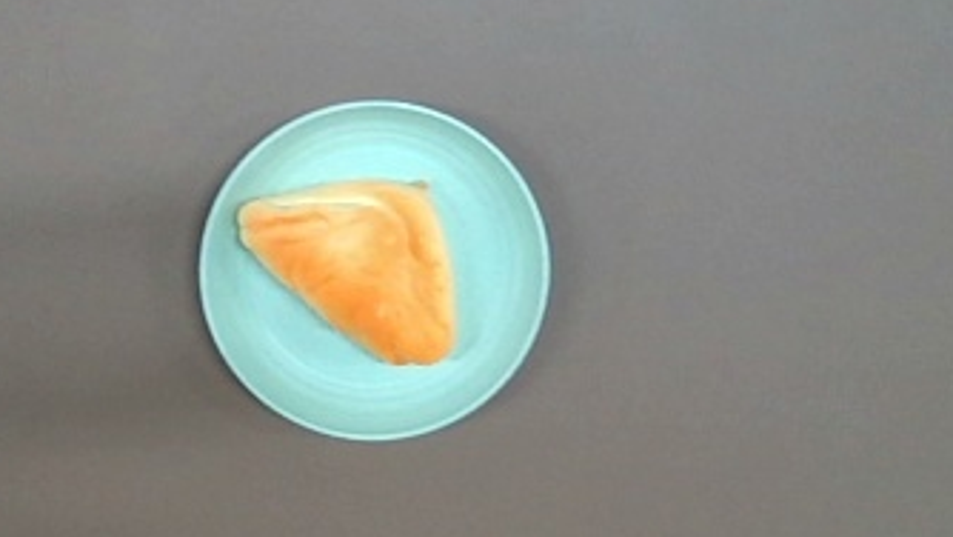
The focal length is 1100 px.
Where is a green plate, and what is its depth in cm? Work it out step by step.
Pixel: (301, 367)
Edge pixels: (201, 269), (549, 269)
Size in pixels = 549 − 201 = 348 px
True size ≈ 20.1 cm
Distance from the camera = focal length × true size ÷ size in pixels = 1100 × 20.1 ÷ 348 = 63.5 cm
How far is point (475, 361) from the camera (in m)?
0.651
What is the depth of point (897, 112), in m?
0.633
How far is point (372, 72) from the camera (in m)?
0.626
